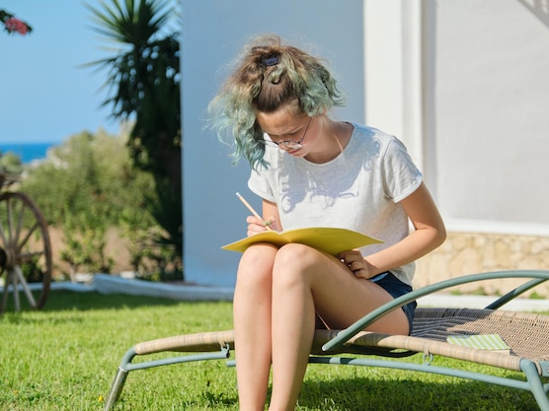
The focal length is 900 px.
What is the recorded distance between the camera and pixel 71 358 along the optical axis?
425 centimetres

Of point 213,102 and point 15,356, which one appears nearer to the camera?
point 213,102

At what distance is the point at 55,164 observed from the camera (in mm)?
25772

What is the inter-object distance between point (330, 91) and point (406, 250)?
560 millimetres

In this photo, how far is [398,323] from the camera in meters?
2.86

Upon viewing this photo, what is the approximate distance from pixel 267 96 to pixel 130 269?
955cm

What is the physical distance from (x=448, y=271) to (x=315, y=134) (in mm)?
4462

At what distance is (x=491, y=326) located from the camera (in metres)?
3.06

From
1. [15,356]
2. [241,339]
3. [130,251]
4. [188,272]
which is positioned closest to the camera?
[241,339]

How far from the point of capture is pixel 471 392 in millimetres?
3464

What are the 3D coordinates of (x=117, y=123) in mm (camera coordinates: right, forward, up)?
(-1961, 11231, 1027)

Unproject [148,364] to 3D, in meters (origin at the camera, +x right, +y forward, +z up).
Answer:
(-0.43, 3.05, -0.54)

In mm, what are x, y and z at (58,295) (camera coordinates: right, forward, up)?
(-2071, 8596, -863)

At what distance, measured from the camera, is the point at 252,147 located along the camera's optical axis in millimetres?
2888

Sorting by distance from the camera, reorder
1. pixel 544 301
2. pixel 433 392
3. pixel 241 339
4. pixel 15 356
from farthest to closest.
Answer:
1. pixel 544 301
2. pixel 15 356
3. pixel 433 392
4. pixel 241 339

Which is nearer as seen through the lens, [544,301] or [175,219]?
[544,301]

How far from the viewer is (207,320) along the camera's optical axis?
571 cm

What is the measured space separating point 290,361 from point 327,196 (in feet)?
2.11

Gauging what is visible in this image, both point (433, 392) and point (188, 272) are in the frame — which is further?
point (188, 272)

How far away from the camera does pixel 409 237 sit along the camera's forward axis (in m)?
2.87

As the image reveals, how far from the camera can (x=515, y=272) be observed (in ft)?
7.49

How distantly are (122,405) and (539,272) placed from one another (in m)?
1.61

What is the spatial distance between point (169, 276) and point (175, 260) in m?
0.74
